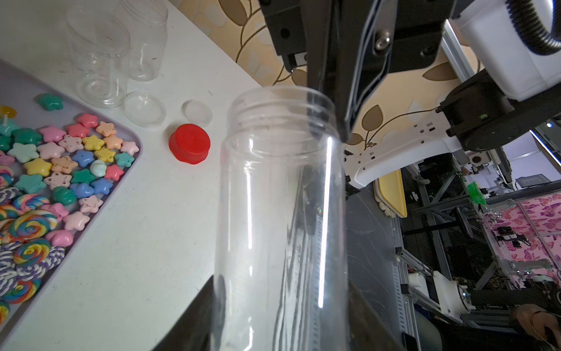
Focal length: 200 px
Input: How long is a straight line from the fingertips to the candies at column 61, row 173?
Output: My estimate: 33.1cm.
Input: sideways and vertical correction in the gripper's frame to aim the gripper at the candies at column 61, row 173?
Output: Move 28.5cm left and 2.5cm down.
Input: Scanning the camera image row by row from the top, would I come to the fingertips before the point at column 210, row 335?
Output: Yes.
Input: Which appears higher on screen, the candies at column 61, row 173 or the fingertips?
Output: The candies at column 61, row 173 is higher in the image.
